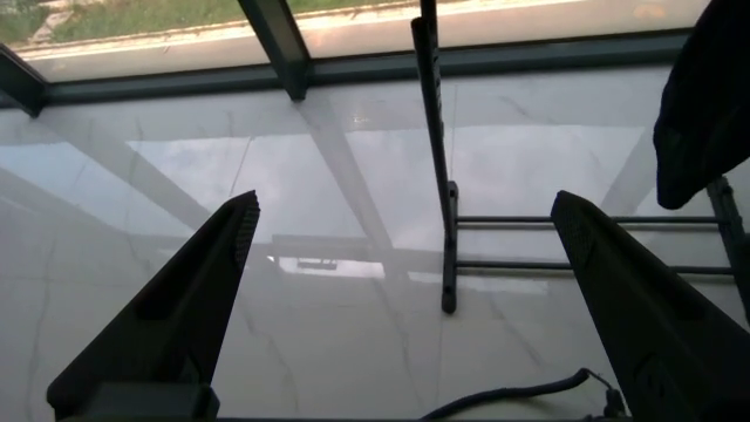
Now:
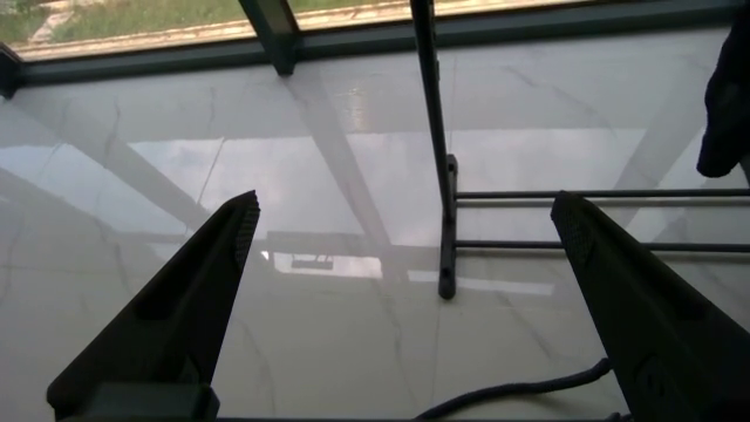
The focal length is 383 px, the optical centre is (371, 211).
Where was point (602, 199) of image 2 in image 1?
hidden
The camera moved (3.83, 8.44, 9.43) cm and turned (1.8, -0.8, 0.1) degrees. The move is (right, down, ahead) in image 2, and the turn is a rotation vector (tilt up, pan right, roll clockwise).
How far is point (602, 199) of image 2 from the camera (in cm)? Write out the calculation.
Match in image 1: hidden, so can't triangulate
Depth by eye ~ 81.9 cm
